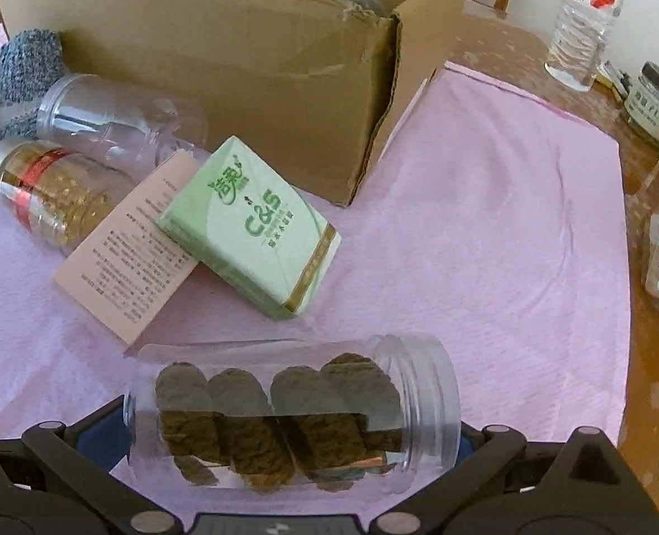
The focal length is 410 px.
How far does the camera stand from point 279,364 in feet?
0.354

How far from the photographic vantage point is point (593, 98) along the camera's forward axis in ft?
1.213

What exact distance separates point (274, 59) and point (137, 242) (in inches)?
3.51

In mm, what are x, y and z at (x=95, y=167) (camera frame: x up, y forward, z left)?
(44, 150, 96)

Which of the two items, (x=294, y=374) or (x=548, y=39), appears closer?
(x=294, y=374)

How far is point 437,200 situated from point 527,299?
0.232 ft

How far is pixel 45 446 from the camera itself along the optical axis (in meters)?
0.064

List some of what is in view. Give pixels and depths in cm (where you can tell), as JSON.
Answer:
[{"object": "pink leaflet", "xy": [134, 263], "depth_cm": 13.2}, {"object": "green tissue pack", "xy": [252, 230], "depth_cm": 14.5}, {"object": "empty clear jar", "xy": [112, 118]}]

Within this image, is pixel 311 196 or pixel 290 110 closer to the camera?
pixel 290 110

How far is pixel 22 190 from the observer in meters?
0.143

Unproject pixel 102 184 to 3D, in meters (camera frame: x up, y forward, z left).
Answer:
(0.035, 0.147, 0.090)

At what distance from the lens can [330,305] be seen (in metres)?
0.172

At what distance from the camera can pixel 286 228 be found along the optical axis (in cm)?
15.5

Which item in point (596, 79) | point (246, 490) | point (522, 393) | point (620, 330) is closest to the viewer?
point (246, 490)

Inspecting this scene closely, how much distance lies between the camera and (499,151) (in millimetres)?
256

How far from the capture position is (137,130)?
0.164m

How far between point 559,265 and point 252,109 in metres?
0.177

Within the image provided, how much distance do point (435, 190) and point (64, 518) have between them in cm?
21.8
